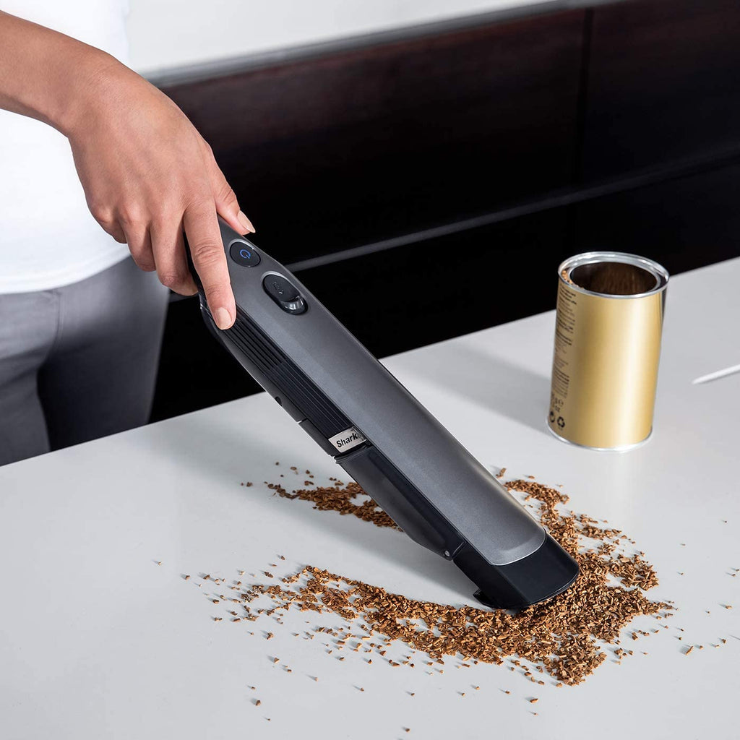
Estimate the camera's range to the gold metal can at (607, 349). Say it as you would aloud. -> One thousand eight millimetres
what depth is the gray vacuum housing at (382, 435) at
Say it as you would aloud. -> Nine hundred eleven millimetres
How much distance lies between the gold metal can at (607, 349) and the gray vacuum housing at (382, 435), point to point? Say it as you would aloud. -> One hundred eighty-nine millimetres
